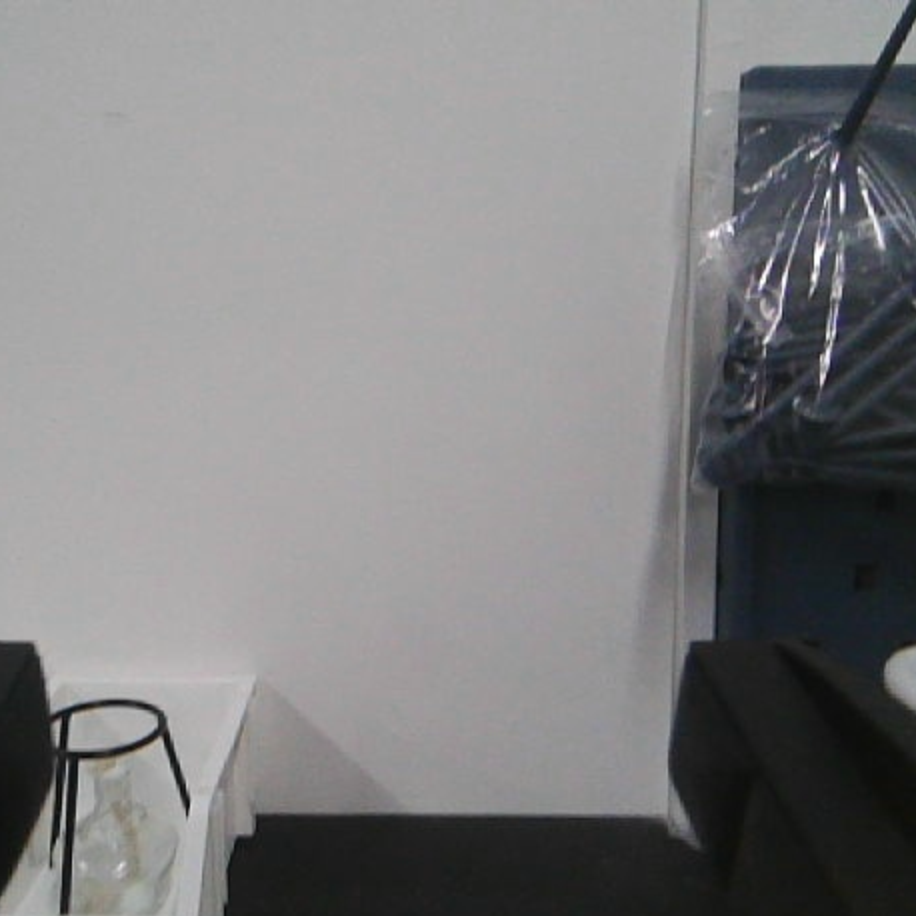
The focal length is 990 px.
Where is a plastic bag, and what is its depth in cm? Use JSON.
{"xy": [847, 255], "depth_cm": 62.4}
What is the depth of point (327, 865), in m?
0.695
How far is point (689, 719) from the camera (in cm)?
11.0
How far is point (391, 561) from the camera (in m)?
0.730
